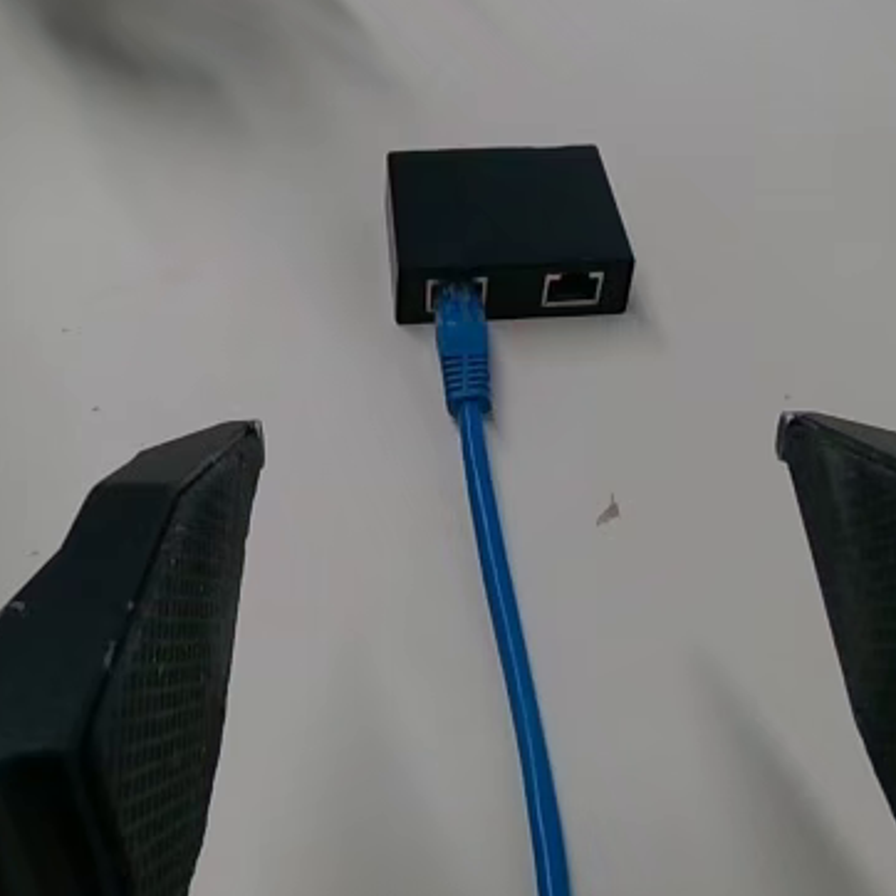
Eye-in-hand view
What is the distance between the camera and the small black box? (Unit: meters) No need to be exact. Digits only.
0.23
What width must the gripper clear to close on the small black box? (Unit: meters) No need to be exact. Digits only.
0.05
